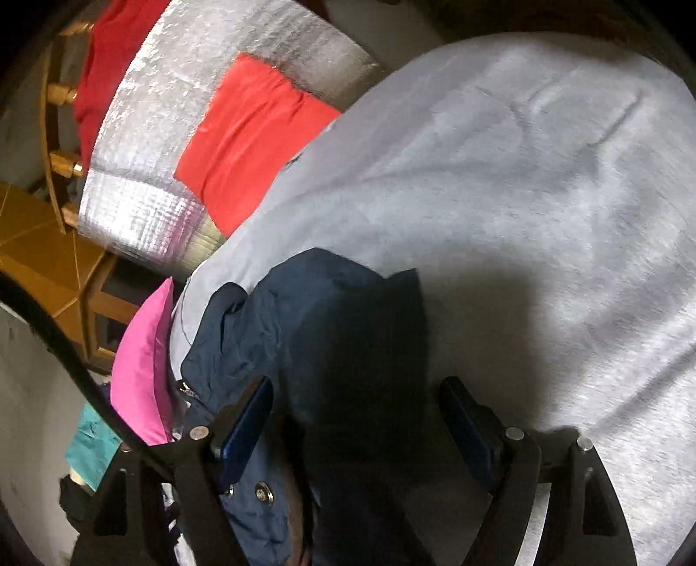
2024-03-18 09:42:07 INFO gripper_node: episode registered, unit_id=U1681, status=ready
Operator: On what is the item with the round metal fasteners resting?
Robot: On the grey fabric
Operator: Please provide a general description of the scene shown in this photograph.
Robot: A dark navy garment with metal fasteners lies on a large surface covered in grey fabric, with two dark gripper fingers in the foreground. Further back are a bright red item resembling a cushion, a pink cushion, a shiny silver surface and some wooden furniture. The view is tilted.
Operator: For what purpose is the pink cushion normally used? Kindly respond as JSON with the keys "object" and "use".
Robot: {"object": "pink cushion", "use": "providing soft support or comfort when sitting or resting"}
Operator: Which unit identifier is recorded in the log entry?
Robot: U1681
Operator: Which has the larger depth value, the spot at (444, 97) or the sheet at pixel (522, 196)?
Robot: spot at (444, 97)
